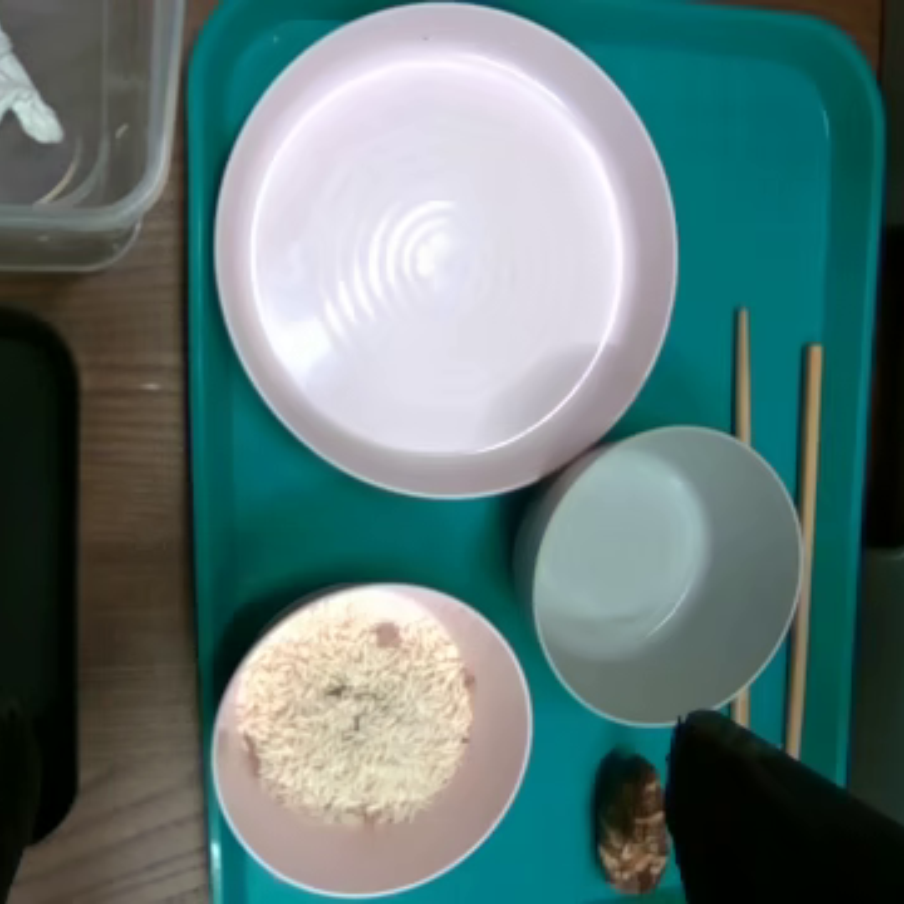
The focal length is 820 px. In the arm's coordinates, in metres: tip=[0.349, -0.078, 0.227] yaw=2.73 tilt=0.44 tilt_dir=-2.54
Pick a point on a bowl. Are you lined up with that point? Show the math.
Bowl: at (659, 541)
Going straight down, the gripper lands at: (211, 493)
Gap right in the image ~ 0.198 m
Gap up in the image ~ -0.026 m
Image right, in the arm's axes = (cos(yaw), sin(yaw)) = (cos(2.73), sin(2.73)) = (-0.916, 0.400)
Image up, in the arm's axes = (-sin(yaw), cos(yaw)) = (-0.400, -0.916)
Move = gap right * image right + gap up * image up = 0.198 * (-0.916, 0.400) + (-0.026) * (-0.400, -0.916) = (-0.171, 0.103) m
Goal = tip + move = (0.349, -0.078) + (-0.171, 0.103) = (0.178, 0.025) m
Distance to move = sqrt((-0.171)**2 + 0.103**2) = 0.200 m
Lined up (within 0.02 m)? 0.200 >= 0.02, so no
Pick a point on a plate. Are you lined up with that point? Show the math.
Plate: at (445, 229)
Going straight down, the gripper lands at: (211, 493)
Gap right in the image ~ 0.092 m
Gap up in the image ~ 0.104 m
Image right, in the arm's axes = (cos(yaw), sin(yaw)) = (cos(2.73), sin(2.73)) = (-0.916, 0.400)
Image up, in the arm's axes = (-sin(yaw), cos(yaw)) = (-0.400, -0.916)
Move = gap right * image right + gap up * image up = 0.092 * (-0.916, 0.400) + 0.104 * (-0.400, -0.916) = (-0.126, -0.058) m
Goal = tip + move = (0.349, -0.078) + (-0.126, -0.058) = (0.223, -0.136) m
Distance to move = sqrt((-0.126)**2 + (-0.058)**2) = 0.139 m
Lined up (within 0.02 m)? 0.139 >= 0.02, so no
